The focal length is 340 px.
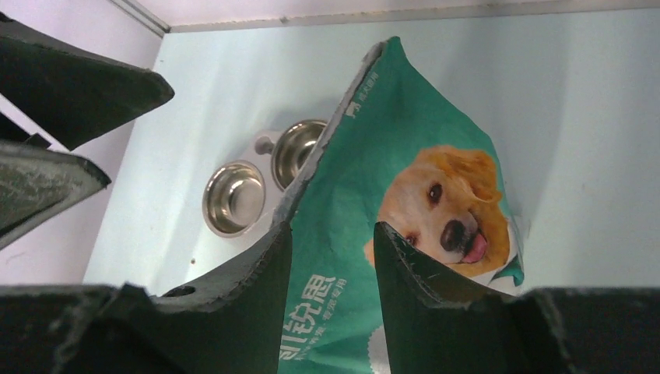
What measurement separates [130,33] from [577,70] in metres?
0.930

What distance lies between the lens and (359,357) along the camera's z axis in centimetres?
24.5

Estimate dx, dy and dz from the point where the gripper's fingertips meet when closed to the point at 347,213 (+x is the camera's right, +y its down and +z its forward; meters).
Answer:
(0.010, -0.002, 0.057)

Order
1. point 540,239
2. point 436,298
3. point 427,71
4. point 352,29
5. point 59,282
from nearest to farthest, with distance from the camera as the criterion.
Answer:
1. point 436,298
2. point 540,239
3. point 427,71
4. point 352,29
5. point 59,282

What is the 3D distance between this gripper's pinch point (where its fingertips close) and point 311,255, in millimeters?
56

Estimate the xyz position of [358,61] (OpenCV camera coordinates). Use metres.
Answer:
(0.045, -0.223, 0.594)

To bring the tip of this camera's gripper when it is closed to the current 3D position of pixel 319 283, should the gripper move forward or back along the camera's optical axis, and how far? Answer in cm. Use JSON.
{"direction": "forward", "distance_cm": 6.2}

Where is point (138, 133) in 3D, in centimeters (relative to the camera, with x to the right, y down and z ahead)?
(-46.5, -12.9, 79.8)

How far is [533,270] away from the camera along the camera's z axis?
0.421 meters

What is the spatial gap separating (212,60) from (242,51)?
0.270 feet

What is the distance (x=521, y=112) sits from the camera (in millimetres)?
467

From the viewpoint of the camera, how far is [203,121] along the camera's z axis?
2.358ft

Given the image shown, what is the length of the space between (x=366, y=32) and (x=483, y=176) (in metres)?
0.446

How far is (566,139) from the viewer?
0.437m

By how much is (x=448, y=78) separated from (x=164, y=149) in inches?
24.02

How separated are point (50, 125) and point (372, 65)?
0.166 metres

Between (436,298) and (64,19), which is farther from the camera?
(64,19)

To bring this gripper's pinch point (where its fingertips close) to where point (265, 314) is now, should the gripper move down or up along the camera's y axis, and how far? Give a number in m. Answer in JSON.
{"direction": "down", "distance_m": 0.018}

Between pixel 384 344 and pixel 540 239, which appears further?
pixel 540 239

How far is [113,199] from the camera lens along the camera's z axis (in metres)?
0.782

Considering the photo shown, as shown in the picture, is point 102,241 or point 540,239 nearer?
point 540,239

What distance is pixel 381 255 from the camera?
0.120m

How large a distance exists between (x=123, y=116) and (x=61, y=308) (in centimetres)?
16.5

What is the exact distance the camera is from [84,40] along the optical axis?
73.0 centimetres

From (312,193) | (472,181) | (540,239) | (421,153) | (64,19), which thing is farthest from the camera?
(64,19)

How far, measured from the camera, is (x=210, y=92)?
2.394ft

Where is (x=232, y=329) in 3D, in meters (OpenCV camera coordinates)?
(-0.020, 0.028, 0.065)
